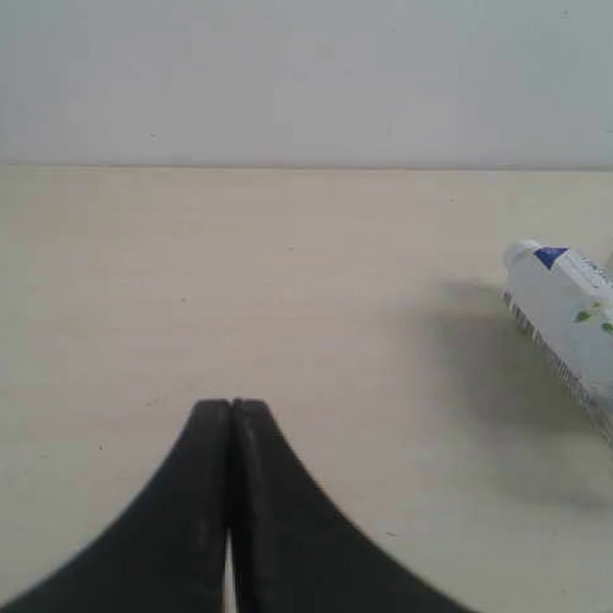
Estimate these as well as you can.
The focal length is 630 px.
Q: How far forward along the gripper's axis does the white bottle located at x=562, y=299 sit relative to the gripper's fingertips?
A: Roughly 26.1 cm.
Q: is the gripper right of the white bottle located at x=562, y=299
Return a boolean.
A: False
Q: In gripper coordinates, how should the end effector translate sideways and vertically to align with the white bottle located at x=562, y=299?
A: 20.4 cm right, then 7.8 cm down.
